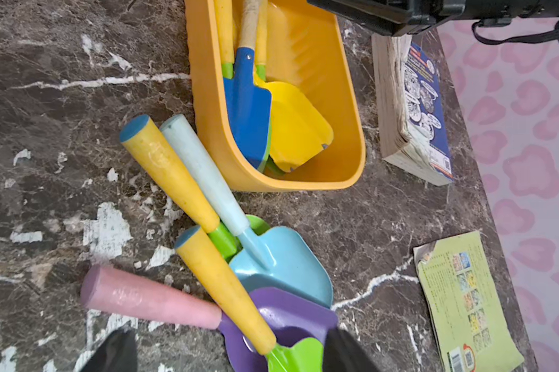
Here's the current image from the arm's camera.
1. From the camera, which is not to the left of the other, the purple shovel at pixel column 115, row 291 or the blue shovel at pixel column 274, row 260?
the blue shovel
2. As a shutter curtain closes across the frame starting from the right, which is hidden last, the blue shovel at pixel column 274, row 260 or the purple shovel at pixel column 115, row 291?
the purple shovel
